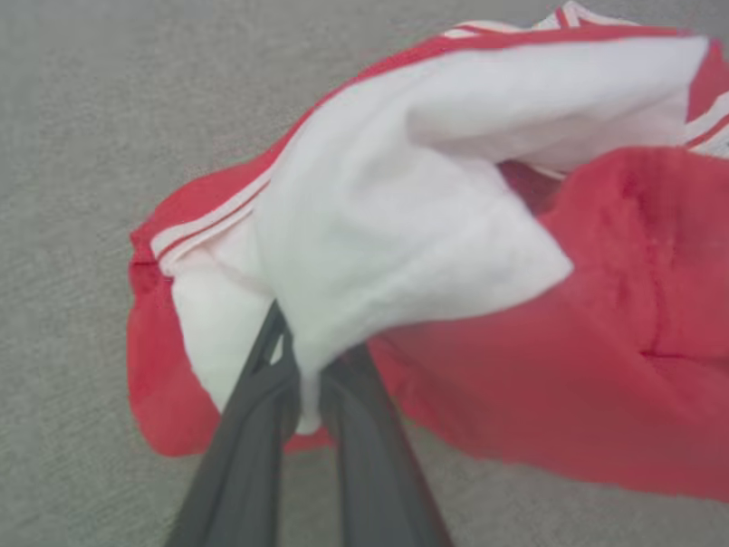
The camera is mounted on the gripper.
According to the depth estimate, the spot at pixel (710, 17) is 26.8 cm from the camera.
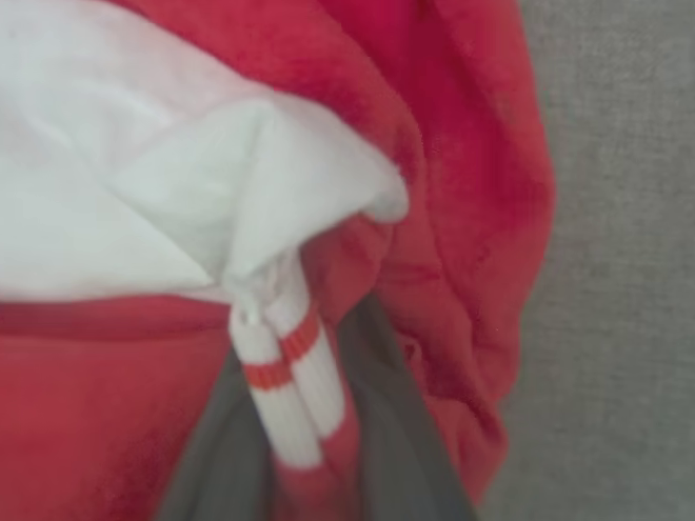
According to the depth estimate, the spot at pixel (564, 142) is 10.6 cm from the camera.
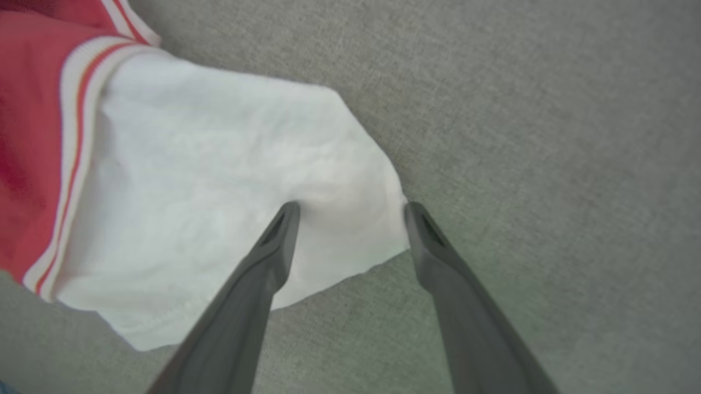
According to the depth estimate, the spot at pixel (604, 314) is 11.9 cm from the camera.
